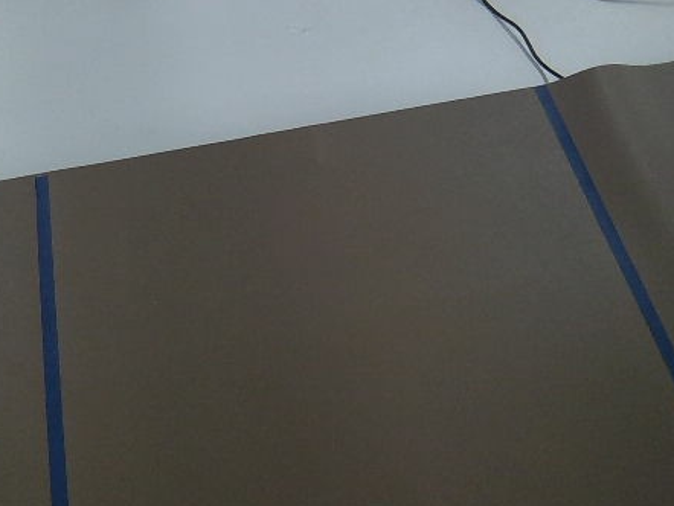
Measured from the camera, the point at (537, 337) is 19.0 inches away.
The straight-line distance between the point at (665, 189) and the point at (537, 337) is 6.4 inches.
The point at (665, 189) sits 21.3 inches from the camera.
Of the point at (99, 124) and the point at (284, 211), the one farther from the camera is the point at (99, 124).
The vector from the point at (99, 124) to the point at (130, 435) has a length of 13.4 inches.
